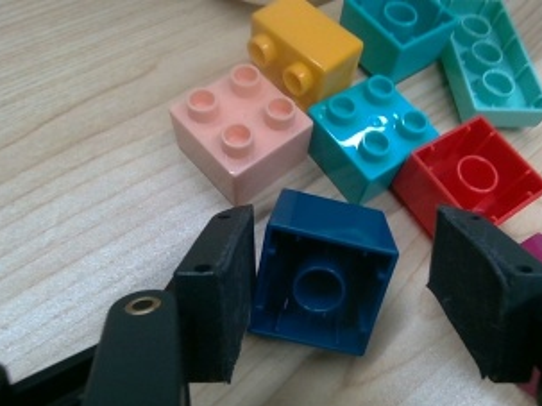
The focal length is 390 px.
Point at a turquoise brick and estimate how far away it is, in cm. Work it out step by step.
Position in the image: (372, 129)
Endpoints: (326, 170), (401, 95)
Span in the image = √((401 - 326)² + (170 - 95)²) = 106 px
Physical span ≈ 3.5 cm
Depth = focal length · physical span / span in the image = 390 · 3.5 / 106 = 12.9 cm
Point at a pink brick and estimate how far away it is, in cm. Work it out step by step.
Position in the image: (240, 126)
Endpoints: (203, 88), (281, 173)
Span in the image = √((281 - 203)² + (173 - 88)²) = 115 px
Physical span ≈ 3.5 cm
Depth = focal length · physical span / span in the image = 390 · 3.5 / 115 = 11.9 cm
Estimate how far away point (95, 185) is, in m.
0.122
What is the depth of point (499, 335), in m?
0.070
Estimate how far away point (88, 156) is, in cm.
12.6
